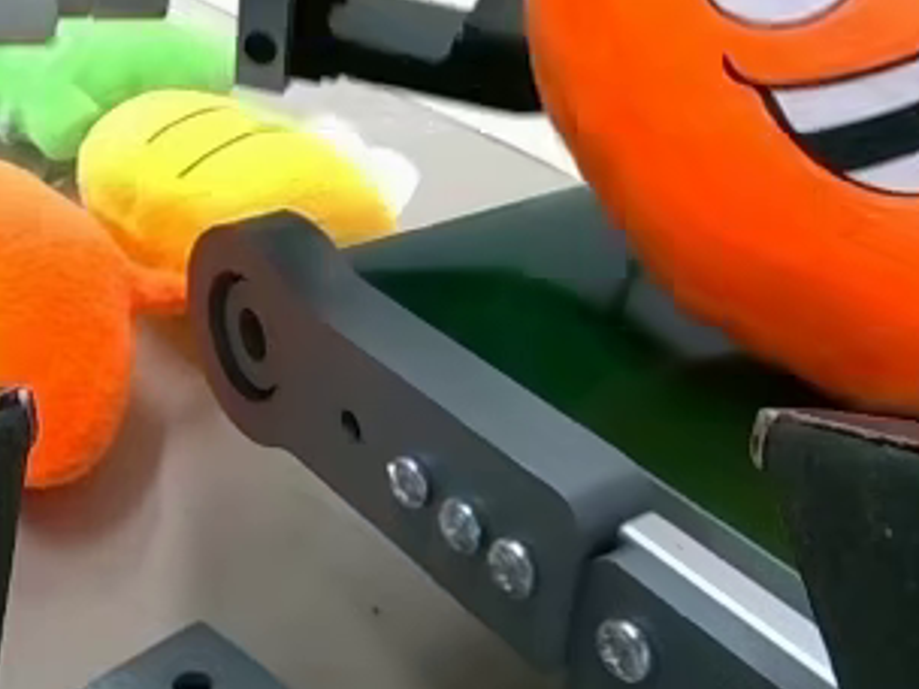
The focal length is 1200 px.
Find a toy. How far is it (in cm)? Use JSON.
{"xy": [790, 58], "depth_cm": 16.4}
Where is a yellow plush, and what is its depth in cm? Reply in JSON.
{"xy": [176, 164], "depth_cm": 31.3}
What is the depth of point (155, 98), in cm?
34.5
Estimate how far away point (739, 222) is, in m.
0.171
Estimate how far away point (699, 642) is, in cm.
14.6
